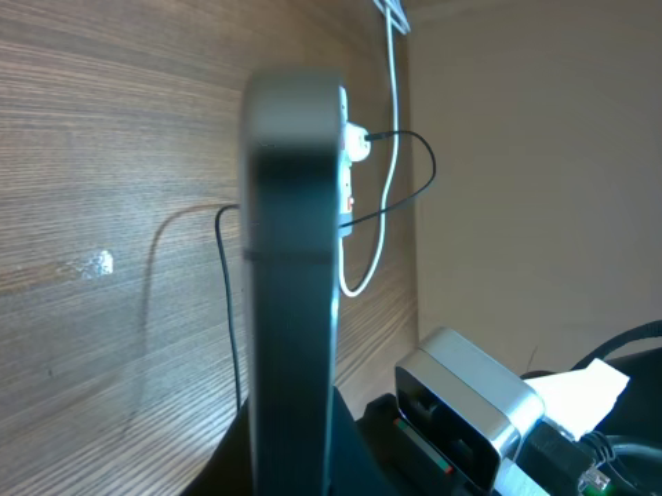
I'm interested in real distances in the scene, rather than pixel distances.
Between the spot at column 91, row 127 and the spot at column 3, row 146, the distance is 64 millimetres.
Seen from the camera, the spot at column 316, row 37 lies at a depth of 601 millimetres.
The camera sees the spot at column 91, row 127 at a depth of 312 millimetres.
The distance separating the spot at column 490, row 346 and the spot at column 510, row 411 is roughly 877 millimetres.
